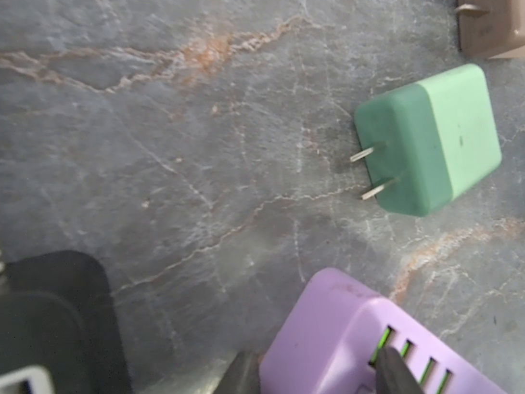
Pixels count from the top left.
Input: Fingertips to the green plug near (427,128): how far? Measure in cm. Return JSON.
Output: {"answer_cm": 8.0}
